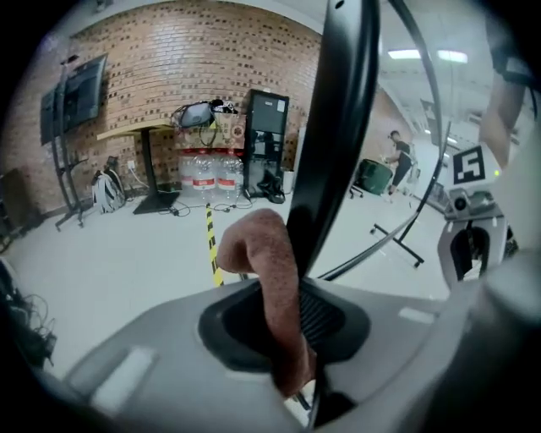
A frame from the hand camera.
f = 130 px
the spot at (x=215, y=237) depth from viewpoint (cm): 73.7
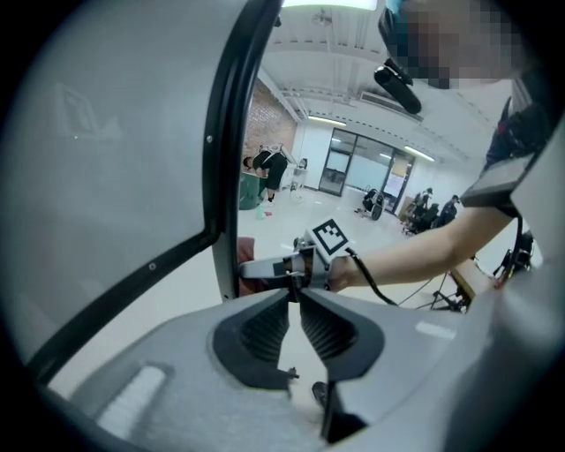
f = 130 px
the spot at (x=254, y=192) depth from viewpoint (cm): 185.5
